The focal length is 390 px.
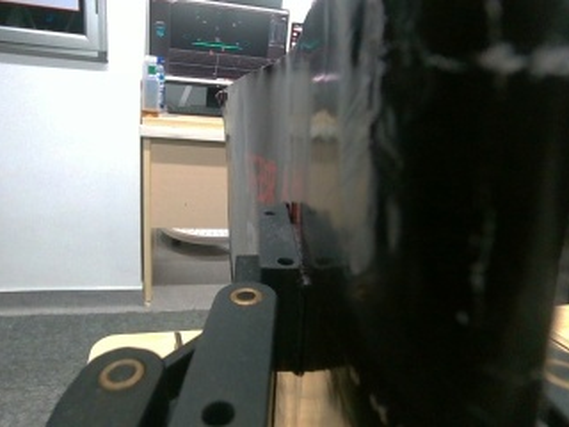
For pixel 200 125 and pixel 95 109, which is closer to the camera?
pixel 95 109

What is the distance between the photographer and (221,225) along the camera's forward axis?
5.057ft

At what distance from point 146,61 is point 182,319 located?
95.6cm

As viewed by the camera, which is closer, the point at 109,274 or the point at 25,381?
the point at 25,381

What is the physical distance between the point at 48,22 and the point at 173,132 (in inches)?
20.53

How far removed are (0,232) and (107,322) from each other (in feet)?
1.653

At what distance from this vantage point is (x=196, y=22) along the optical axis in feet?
5.538

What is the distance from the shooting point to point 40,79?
1.199 metres

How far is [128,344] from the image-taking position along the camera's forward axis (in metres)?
0.406

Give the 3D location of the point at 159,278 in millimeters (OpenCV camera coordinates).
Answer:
(-559, 289, 1678)

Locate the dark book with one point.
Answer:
[432, 214]

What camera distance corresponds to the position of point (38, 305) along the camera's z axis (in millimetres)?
1424

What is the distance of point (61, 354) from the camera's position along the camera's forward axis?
4.001ft

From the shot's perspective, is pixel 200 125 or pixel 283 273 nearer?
pixel 283 273

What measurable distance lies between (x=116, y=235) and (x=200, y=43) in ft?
3.087

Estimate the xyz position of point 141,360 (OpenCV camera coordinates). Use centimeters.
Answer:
(-2.3, 2.3, 6.0)

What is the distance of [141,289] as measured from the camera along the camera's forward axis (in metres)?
1.527

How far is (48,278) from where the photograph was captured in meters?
1.414
